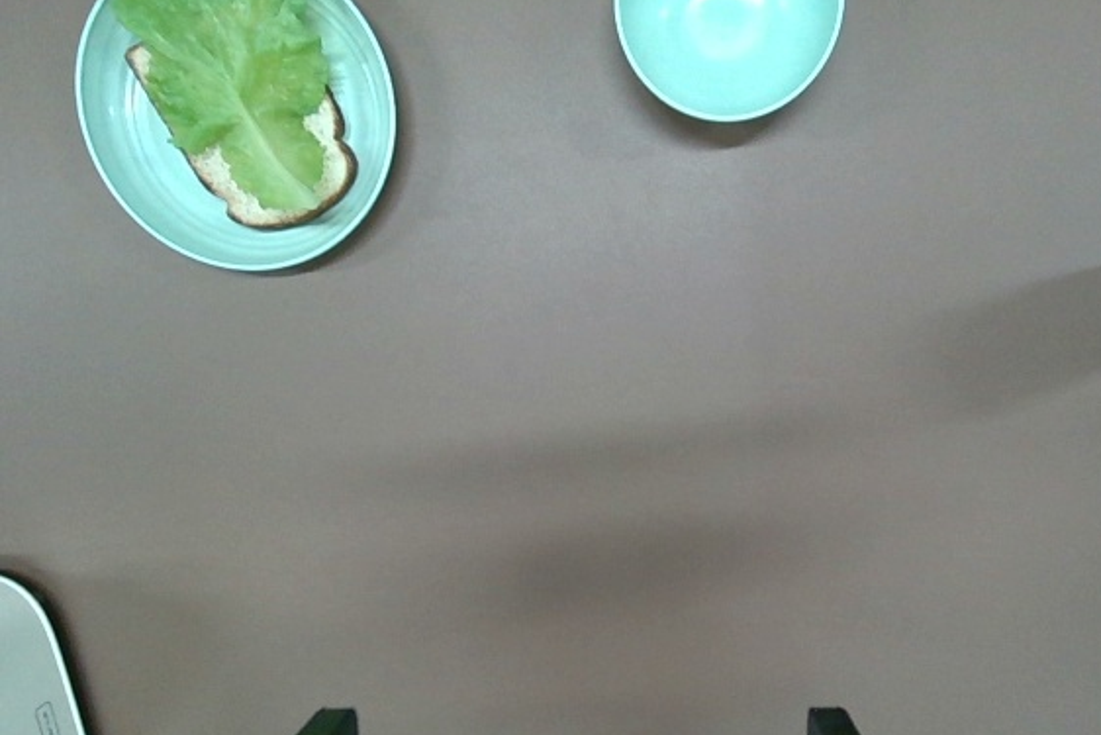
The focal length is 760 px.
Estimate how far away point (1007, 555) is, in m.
0.57
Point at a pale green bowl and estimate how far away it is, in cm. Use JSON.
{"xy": [725, 36], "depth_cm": 48.8}
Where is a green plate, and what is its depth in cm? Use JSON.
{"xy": [145, 173], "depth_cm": 49.7}
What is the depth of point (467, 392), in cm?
54.1
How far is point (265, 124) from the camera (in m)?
0.47
